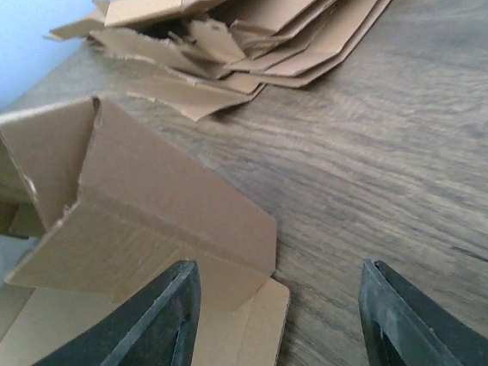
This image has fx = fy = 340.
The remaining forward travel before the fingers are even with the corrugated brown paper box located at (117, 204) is 0.013 metres.
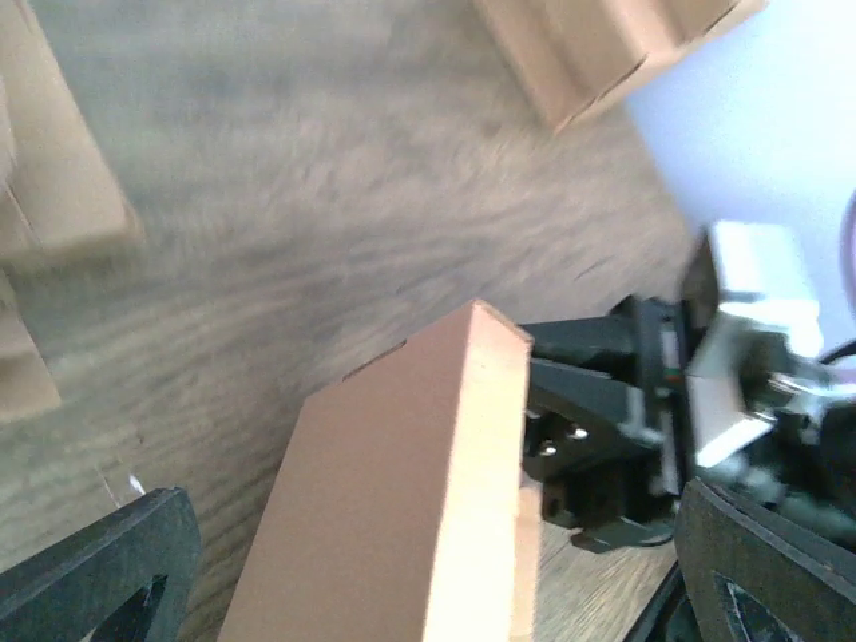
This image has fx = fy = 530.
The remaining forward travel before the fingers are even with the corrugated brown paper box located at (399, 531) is 0.044 metres.
